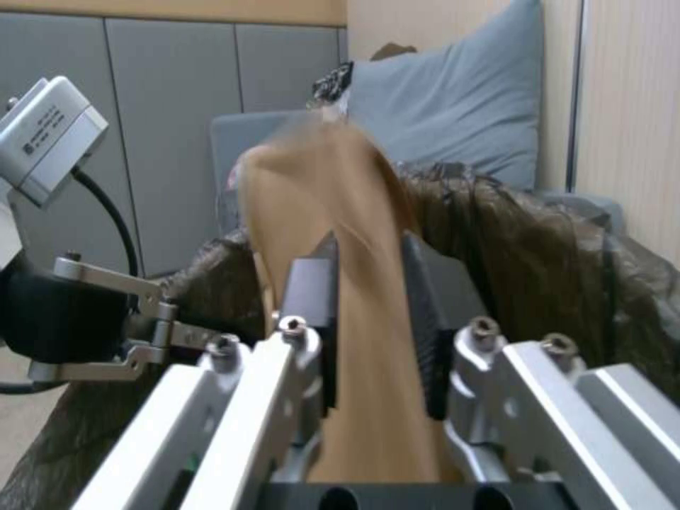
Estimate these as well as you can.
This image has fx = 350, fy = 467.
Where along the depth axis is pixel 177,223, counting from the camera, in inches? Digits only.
68.5
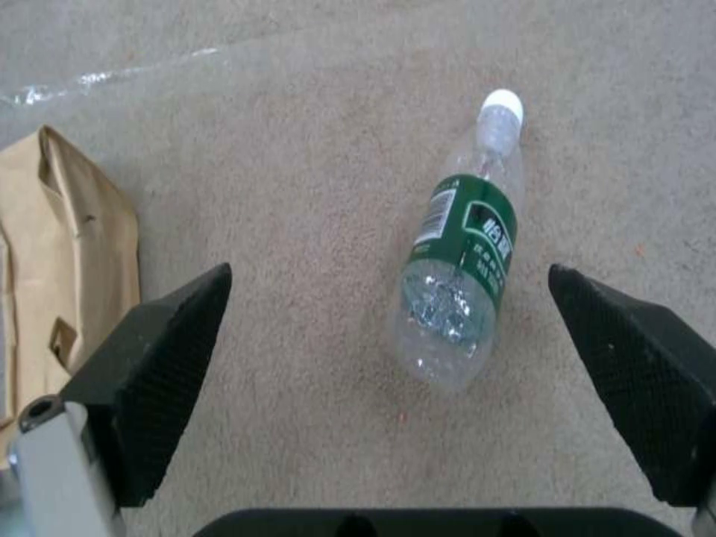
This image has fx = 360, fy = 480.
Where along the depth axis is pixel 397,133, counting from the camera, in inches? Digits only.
11.6
